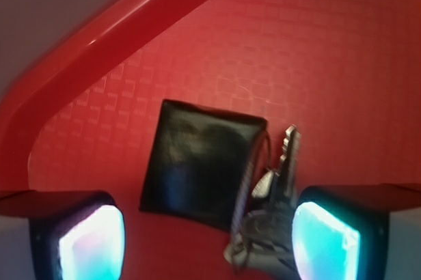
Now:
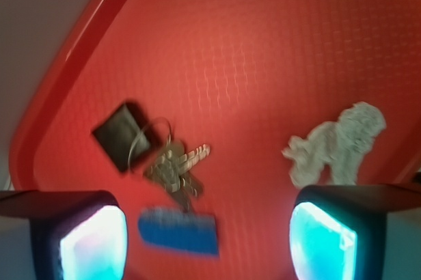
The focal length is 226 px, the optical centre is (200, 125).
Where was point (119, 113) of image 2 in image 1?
moved
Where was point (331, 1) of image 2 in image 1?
out of view
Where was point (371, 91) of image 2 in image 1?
out of view
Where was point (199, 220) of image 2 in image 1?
out of view
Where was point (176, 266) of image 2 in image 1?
out of view
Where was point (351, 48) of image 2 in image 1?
out of view
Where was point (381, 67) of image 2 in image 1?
out of view
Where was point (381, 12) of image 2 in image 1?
out of view
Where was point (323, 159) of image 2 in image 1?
out of view
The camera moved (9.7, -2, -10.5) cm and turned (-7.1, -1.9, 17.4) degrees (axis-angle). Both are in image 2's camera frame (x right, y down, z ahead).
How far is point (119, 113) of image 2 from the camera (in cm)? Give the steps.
Same point in image 1: it moved, so can't triangulate
Estimated depth ≈ 18.9 cm
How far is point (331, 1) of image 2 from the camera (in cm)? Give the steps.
Same point in image 1: out of view, so can't triangulate
Estimated depth ≈ 16.9 cm
